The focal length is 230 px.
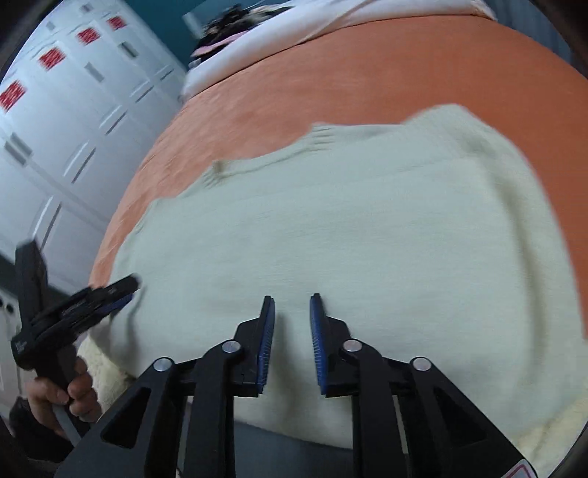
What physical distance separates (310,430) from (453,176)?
0.180m

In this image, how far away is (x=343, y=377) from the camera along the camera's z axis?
6.7cm

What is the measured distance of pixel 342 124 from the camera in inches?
8.38

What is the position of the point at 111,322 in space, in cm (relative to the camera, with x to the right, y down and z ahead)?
(-24.5, 10.3, 21.7)

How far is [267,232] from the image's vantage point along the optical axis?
0.556ft

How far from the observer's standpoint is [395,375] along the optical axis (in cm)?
6.7

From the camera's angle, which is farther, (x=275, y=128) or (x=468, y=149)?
(x=275, y=128)

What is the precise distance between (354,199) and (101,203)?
130.8 cm

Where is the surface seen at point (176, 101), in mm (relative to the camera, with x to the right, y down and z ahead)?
(-955, -1157, 1373)

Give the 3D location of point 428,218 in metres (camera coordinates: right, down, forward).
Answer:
(0.080, -0.016, 0.119)

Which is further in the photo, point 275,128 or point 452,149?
point 275,128

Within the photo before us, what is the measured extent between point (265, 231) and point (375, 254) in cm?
8.3

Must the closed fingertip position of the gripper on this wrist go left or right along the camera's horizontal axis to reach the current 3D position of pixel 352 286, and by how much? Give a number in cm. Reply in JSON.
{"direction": "right", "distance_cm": 3.2}

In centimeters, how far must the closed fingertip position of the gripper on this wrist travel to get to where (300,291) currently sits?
1.1

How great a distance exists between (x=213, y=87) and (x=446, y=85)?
84.4cm

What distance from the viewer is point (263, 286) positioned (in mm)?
148

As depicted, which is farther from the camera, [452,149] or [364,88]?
[364,88]

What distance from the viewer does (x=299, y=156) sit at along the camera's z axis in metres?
0.198

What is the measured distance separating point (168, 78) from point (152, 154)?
4.733 feet

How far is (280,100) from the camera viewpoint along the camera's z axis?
0.320m

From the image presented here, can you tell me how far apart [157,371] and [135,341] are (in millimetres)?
189

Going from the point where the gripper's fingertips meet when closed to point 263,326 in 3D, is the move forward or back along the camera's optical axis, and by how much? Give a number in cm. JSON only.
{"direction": "back", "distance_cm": 3.5}

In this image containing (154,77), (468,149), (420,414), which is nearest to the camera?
(420,414)

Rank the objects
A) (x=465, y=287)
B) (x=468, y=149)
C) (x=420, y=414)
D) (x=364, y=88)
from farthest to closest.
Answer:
(x=364, y=88)
(x=468, y=149)
(x=465, y=287)
(x=420, y=414)

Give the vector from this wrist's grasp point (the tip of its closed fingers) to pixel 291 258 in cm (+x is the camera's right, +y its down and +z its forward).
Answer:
(-0.3, -2.8, 2.1)

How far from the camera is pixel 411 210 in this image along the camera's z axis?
126 millimetres

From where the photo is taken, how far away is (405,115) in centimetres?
18.3
